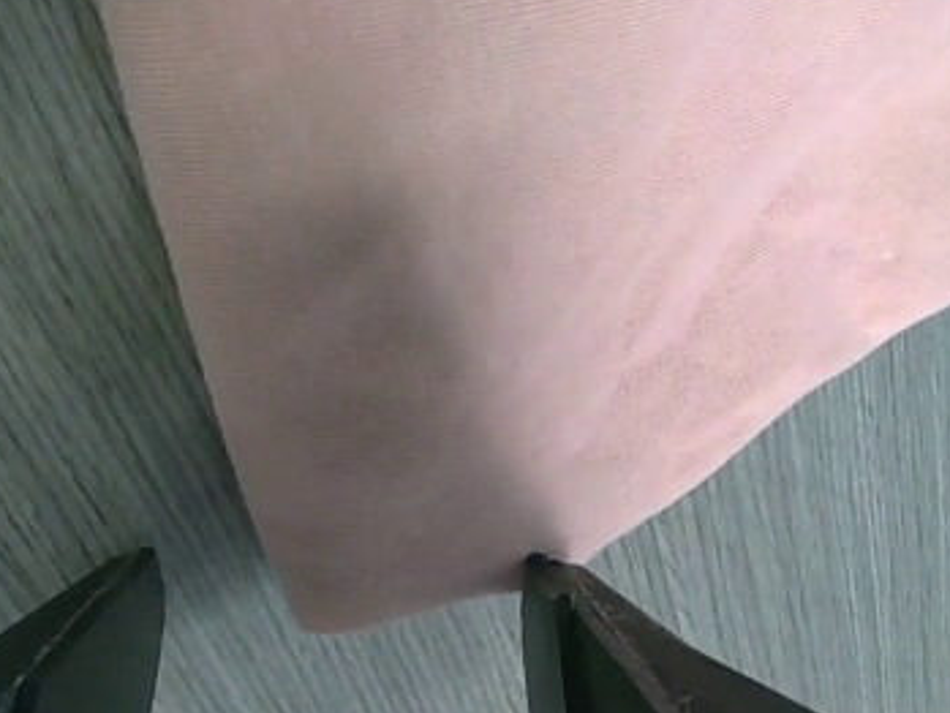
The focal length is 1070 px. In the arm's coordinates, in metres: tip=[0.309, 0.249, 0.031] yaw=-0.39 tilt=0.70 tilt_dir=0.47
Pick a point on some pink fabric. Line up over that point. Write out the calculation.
Pink fabric: pixel (564, 131)
Where the gripper would land: (340, 587)
Gap right in the image: about 0.026 m
Gap up in the image: about 0.061 m
Image right, in the arm's axes = (cos(yaw), sin(yaw)) = (cos(-0.39), sin(-0.39)) = (0.925, -0.380)
Image up, in the arm's axes = (-sin(yaw), cos(yaw)) = (0.380, 0.925)
Move = gap right * image right + gap up * image up = 0.026 * (0.925, -0.380) + 0.061 * (0.380, 0.925) = (0.047, 0.047) m
Goal = tip + move = (0.309, 0.249) + (0.047, 0.047) = (0.356, 0.296) m
Length of the move = sqrt(0.047^2 + 0.047^2) = 0.066 m
Lined up before moving (within 0.02 m)? 0.066 >= 0.02, so no
